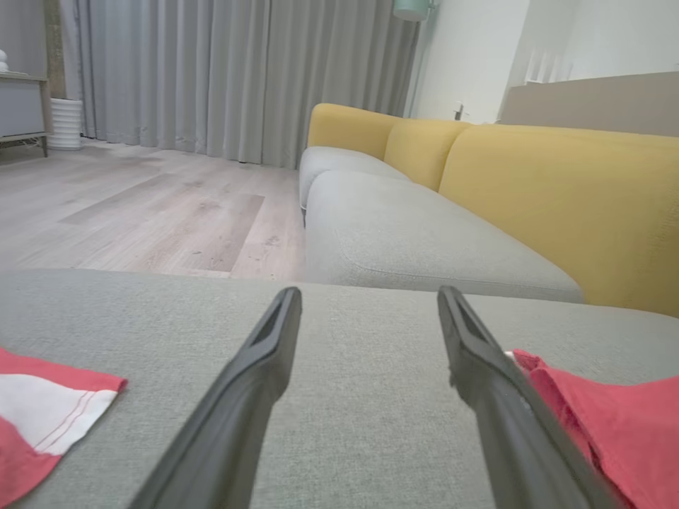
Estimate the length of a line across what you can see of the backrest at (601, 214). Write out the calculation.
Physical size ≈ 40.2 cm
Opposite edges: (585, 295), (618, 132)
Apparent size = sqrt((618 - 585)^2 + (295 - 132)^2) = 166 px
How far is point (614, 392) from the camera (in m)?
0.279
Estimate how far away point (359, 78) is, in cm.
331.9
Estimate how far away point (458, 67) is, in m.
2.334
